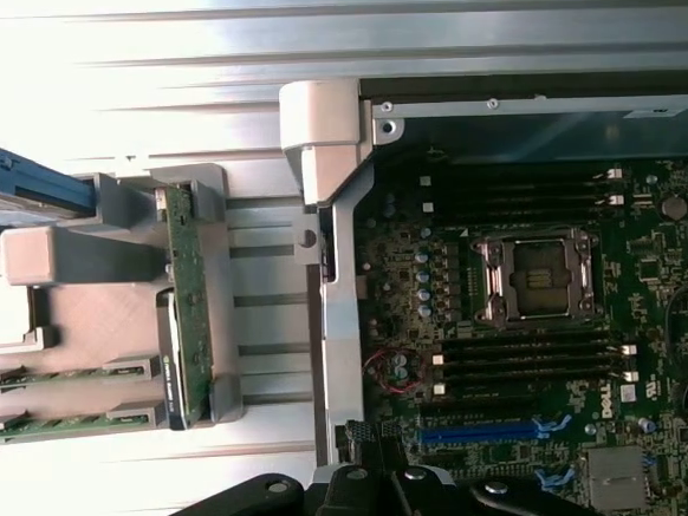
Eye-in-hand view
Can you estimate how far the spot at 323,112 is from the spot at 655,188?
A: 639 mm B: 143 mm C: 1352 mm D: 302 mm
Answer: D
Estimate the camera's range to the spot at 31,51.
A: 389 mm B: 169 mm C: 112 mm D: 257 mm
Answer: A
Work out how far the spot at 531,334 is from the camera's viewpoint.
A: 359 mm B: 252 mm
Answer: A
